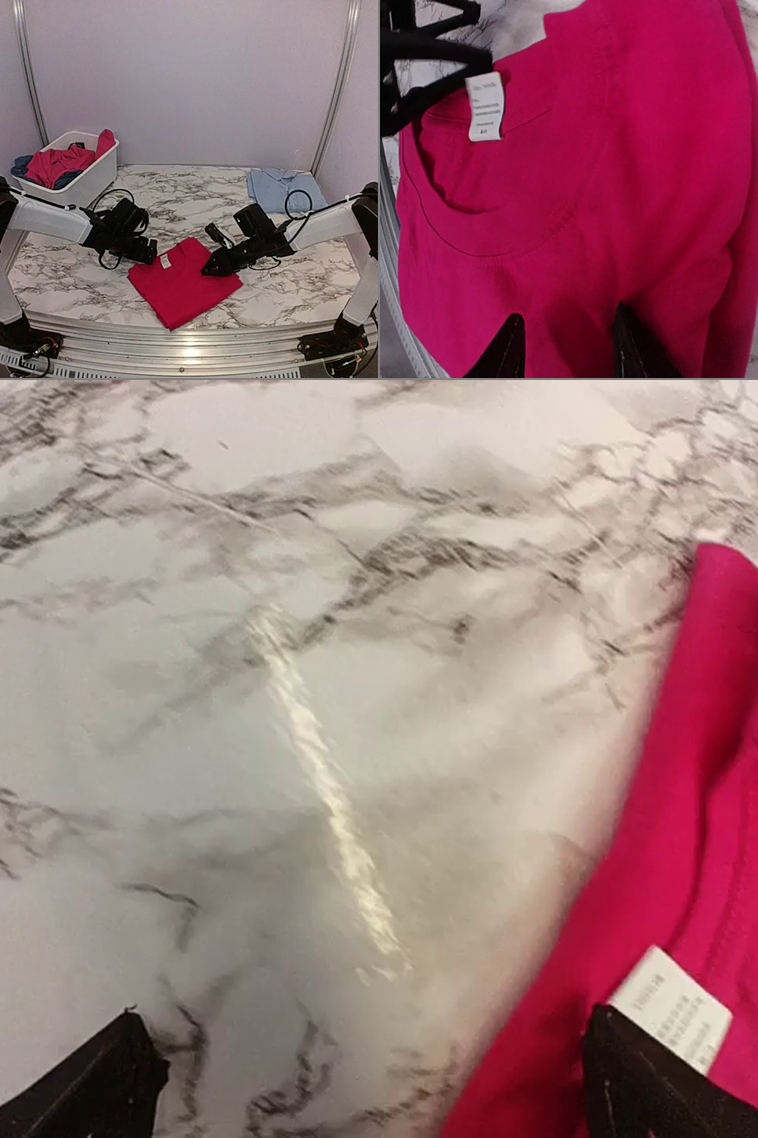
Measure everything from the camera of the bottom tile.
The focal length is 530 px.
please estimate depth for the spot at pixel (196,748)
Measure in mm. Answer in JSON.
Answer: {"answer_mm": 105}
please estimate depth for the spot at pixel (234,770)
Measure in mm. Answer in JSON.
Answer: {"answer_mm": 105}
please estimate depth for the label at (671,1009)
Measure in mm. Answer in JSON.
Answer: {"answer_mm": 93}
